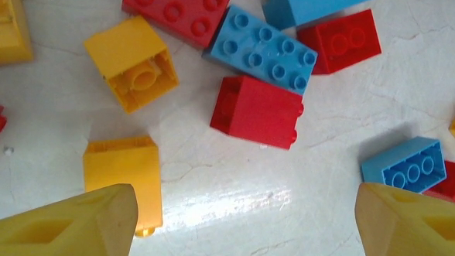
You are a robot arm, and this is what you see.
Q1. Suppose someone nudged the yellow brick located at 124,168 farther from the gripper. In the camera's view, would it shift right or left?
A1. Left

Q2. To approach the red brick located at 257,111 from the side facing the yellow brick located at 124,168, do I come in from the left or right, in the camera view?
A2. Left

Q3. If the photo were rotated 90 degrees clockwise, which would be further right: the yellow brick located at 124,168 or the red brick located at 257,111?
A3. The red brick

